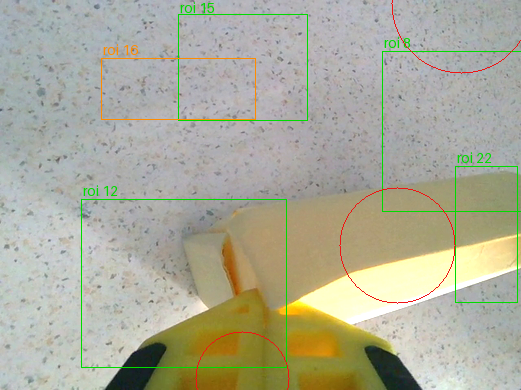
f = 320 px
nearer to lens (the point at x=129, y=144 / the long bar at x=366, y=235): The long bar at x=366, y=235.
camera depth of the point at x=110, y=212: 7.3 in.
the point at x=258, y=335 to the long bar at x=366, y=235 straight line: 2.0 in.
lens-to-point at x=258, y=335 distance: 2.6 in.
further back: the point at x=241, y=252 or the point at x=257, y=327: The point at x=241, y=252.
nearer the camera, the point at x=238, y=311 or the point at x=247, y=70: The point at x=238, y=311.
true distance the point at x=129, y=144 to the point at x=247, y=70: 3.7 in.
